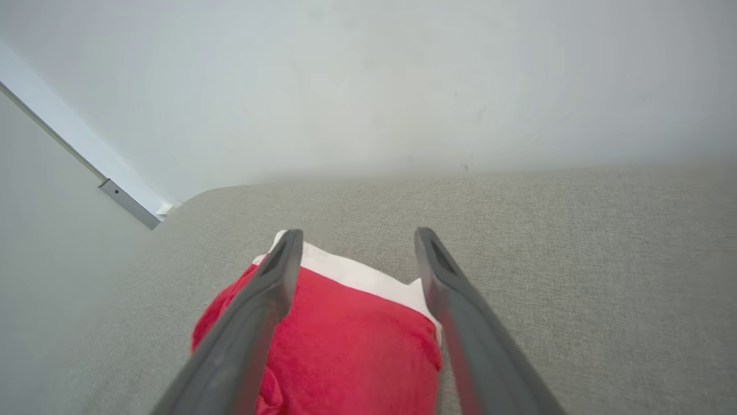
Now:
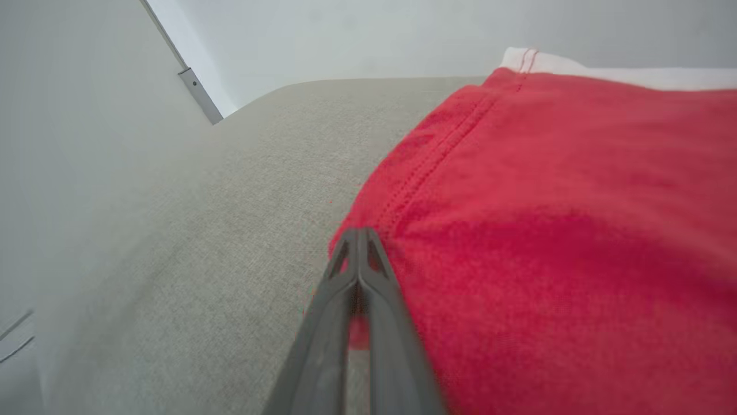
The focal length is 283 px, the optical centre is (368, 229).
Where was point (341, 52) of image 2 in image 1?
[243, 163]
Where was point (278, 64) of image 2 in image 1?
[193, 173]
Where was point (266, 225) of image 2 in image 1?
[166, 386]
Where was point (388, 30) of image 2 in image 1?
[274, 147]
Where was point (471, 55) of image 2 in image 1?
[340, 160]
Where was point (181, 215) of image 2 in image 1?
[109, 376]
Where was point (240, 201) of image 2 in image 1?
[150, 361]
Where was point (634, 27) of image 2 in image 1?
[440, 135]
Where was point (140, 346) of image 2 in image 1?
out of view
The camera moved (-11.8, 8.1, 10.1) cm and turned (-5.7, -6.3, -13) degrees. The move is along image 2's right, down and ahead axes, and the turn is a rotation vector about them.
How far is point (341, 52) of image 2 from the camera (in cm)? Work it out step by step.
Match in image 1: (243, 163)
Lens distortion: small
Without the rotation = (243, 163) rotated by (5.7, 6.3, 13) degrees = (296, 113)
Shift in y = 113 - 52 = 61 px
Pixels from centre = 113 - 229 = -116 px
Depth = (focal length * move down - pixels from centre * move ahead) / shift = (283 * 8.1 - (-116) * 10.1) / 61 = (2292.3 - (-1171.6)) / 61 = 3463.9 / 61 = 56.8 cm
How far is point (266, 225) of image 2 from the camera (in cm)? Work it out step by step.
Match in image 1: (166, 386)
Lens distortion: small
Without the rotation = (166, 386) rotated by (5.7, 6.3, 13) degrees = (193, 302)
Shift in y = 302 - 225 = 77 px
Pixels from centre = 302 - 229 = 73 px
Depth = (focal length * move down - pixels from centre * move ahead) / shift = (283 * 8.1 - 73 * 10.1) / 77 = (2292.3 - 737.3) / 77 = 1555 / 77 = 20.2 cm
